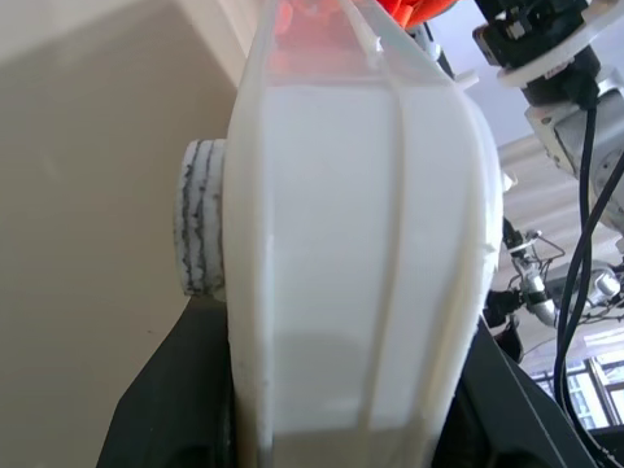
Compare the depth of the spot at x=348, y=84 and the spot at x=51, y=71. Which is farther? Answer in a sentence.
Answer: The spot at x=51, y=71 is further.
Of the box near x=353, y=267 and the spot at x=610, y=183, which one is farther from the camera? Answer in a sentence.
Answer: That's the spot at x=610, y=183.
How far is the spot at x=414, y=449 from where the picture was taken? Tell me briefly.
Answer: 6.3 centimeters from the camera.
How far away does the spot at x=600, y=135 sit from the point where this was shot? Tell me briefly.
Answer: About 33.9 centimeters from the camera.
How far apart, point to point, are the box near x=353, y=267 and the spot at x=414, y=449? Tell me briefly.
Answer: Approximately 2.5 centimeters.
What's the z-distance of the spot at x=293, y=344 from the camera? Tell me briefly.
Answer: About 5.7 centimeters from the camera.
